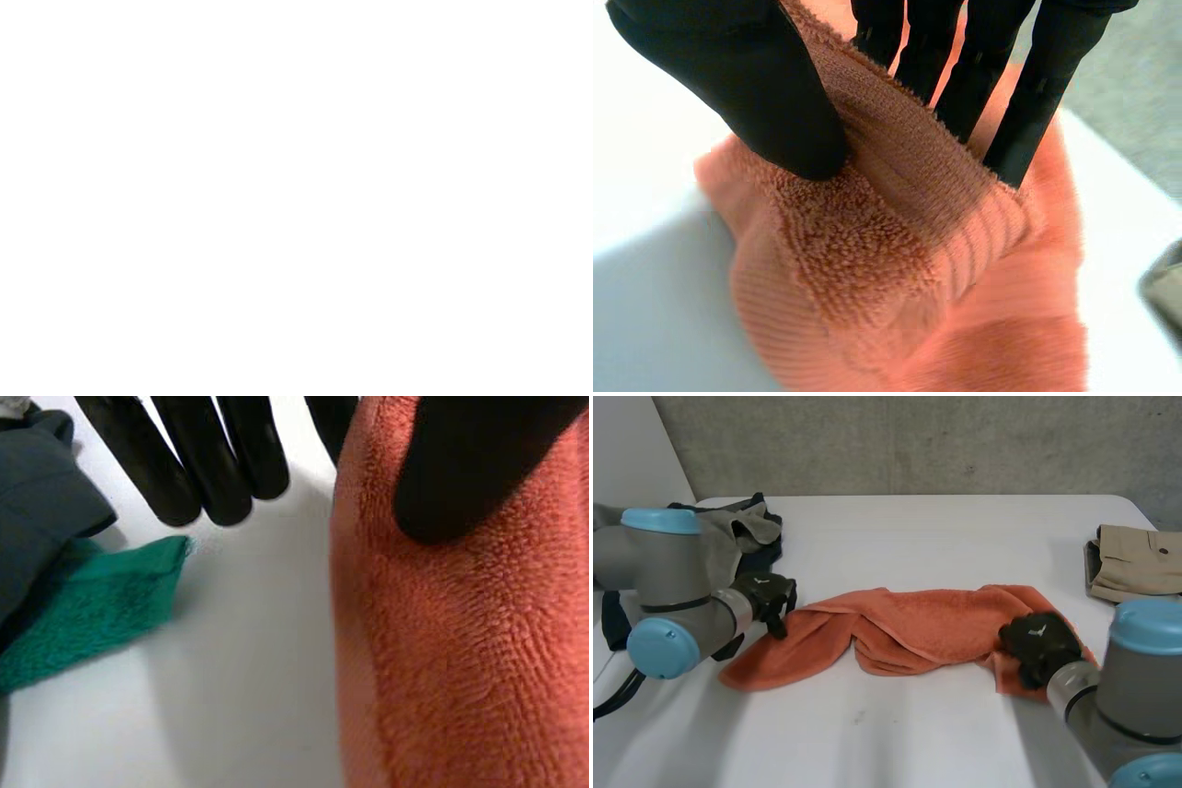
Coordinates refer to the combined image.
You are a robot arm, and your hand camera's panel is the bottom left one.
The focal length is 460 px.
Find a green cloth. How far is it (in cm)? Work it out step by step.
Location: (86, 605)
Edges: (0, 634), (187, 556)
Apparent size = √((187 − 0)² + (634 − 556)²) = 203 px
True size ≈ 7.4 cm
Depth = focal length × true size / apparent size = 460 × 7.4 / 203 = 16.8 cm
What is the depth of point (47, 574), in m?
0.177
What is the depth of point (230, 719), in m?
0.129
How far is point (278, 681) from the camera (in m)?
0.133
